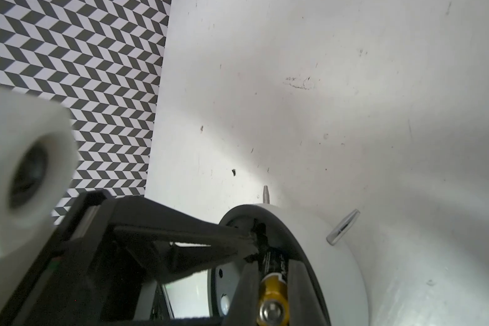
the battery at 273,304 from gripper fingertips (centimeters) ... 1.9
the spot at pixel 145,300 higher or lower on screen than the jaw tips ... lower
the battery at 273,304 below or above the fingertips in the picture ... below
